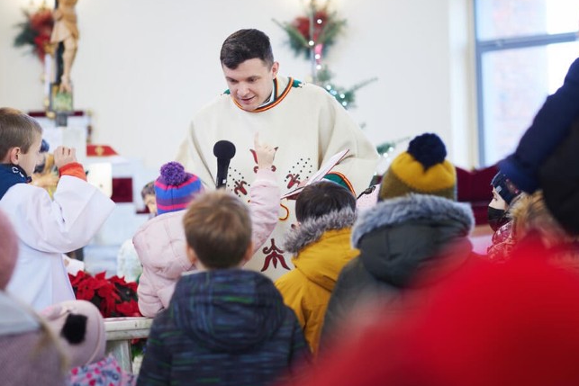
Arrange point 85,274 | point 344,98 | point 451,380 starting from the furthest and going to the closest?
1. point 344,98
2. point 85,274
3. point 451,380

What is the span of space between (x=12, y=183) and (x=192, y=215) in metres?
1.16

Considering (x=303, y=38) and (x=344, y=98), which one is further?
(x=303, y=38)

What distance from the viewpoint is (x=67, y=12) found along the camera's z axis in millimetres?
9040

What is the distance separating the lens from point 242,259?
7.50 feet

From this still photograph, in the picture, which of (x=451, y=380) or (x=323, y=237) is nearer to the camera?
(x=451, y=380)

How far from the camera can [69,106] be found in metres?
8.81

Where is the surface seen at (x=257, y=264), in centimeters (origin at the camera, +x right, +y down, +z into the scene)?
(-14, 31, 378)

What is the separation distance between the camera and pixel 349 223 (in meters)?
2.83

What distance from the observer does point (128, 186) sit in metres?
8.75

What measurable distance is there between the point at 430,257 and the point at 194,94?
9042mm

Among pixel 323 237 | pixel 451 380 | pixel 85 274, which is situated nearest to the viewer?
pixel 451 380

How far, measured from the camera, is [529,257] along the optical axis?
1.16 metres

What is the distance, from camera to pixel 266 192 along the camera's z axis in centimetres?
299

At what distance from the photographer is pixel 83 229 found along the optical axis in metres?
3.16

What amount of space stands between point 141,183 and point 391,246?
26.8ft

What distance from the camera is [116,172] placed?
958 cm

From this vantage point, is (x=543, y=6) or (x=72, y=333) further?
(x=543, y=6)

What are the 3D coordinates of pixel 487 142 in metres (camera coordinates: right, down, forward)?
(2.36, -0.60, 10.58)

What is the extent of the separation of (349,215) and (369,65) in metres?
7.75

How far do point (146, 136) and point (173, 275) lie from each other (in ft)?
27.5

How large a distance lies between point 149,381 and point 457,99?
28.1 feet

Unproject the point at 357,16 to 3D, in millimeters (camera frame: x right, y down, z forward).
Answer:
(811, -2091, 10434)
